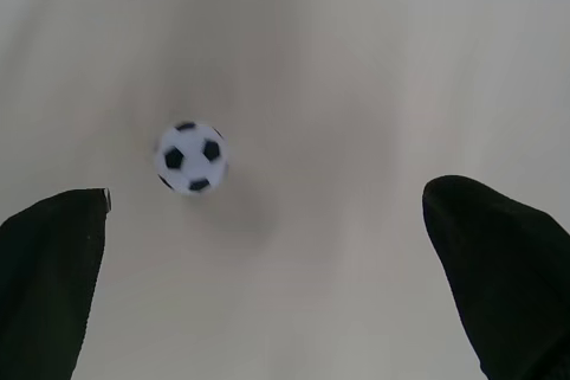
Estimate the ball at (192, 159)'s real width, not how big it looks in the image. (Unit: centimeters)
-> 2.2 centimeters
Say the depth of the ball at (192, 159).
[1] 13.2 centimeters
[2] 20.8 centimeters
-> 1
